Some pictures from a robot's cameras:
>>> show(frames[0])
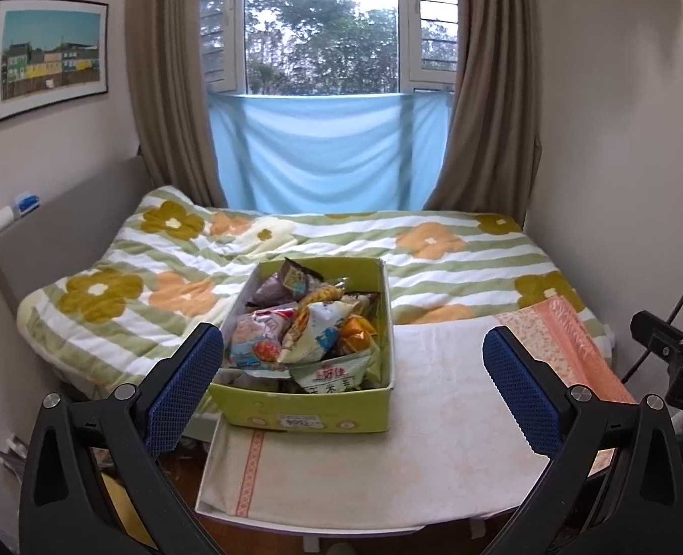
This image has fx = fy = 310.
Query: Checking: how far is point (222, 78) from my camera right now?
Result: Approximately 133.4 centimeters
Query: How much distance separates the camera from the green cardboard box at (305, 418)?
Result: Approximately 37.6 centimeters
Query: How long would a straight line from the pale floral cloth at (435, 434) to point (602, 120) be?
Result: Approximately 118.5 centimeters
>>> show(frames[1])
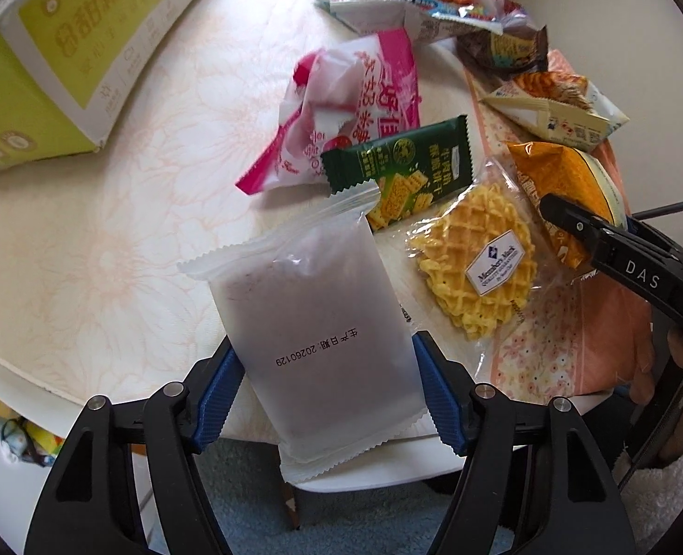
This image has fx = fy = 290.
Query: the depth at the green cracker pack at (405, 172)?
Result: Approximately 13.2 centimeters
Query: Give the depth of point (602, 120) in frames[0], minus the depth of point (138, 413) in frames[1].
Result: 66.0 centimeters
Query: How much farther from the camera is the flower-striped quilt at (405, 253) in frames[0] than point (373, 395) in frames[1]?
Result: 106.3 centimeters
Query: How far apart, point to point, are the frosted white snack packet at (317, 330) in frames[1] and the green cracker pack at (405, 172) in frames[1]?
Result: Approximately 8.7 centimeters
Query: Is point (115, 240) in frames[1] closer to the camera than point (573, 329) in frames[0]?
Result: Yes
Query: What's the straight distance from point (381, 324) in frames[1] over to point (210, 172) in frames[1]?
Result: Approximately 11.3 centimeters
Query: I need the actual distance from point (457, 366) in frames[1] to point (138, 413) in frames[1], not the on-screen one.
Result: Approximately 10.5 centimeters
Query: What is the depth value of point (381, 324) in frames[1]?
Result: Approximately 10.2 centimeters
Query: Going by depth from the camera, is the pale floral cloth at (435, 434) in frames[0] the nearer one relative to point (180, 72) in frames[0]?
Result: Yes
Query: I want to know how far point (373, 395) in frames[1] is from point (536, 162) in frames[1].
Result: Approximately 16.8 centimeters
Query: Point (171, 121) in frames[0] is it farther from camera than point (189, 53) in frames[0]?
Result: Yes
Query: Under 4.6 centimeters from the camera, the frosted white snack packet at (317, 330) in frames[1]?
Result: No
